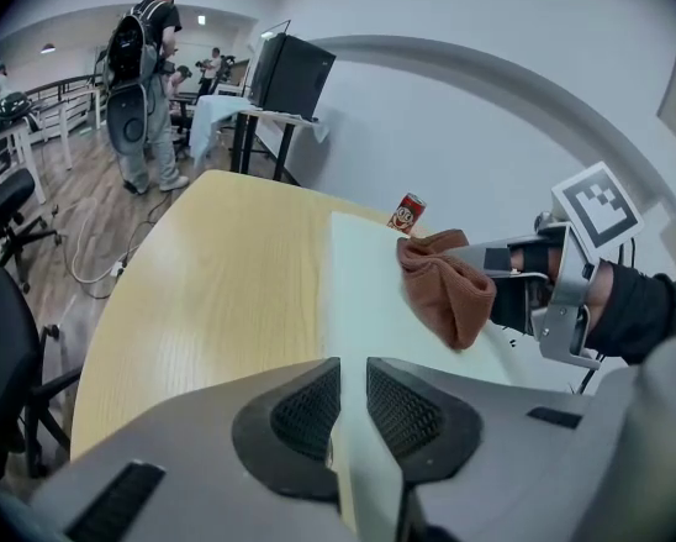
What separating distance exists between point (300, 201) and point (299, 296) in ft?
0.722

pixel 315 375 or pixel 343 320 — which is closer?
pixel 315 375

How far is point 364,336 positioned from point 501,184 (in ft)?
3.249

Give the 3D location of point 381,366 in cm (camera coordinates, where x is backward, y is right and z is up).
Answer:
(-9.6, 2.4, -5.3)

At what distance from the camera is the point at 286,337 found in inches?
6.66

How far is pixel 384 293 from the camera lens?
160 millimetres

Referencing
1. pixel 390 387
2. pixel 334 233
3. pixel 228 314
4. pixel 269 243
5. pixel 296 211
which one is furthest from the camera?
pixel 296 211

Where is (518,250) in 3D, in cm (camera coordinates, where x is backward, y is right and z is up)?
(-11.8, 15.5, 1.8)

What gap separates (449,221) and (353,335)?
0.977 m

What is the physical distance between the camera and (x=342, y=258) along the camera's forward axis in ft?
0.577

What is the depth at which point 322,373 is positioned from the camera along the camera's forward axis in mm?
91

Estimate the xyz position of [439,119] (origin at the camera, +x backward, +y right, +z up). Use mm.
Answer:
(-757, 543, 837)

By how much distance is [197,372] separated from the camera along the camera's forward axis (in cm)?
12.1

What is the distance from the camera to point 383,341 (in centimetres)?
13.5

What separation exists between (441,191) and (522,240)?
934 mm

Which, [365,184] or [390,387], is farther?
[365,184]

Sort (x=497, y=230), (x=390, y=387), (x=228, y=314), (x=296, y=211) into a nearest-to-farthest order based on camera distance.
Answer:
(x=390, y=387) < (x=228, y=314) < (x=296, y=211) < (x=497, y=230)

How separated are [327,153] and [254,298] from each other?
167.8 centimetres

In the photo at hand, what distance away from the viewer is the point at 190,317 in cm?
14.7

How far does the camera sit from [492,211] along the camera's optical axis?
27.05 inches

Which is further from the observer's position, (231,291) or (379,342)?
(231,291)

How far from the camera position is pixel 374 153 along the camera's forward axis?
1131 mm
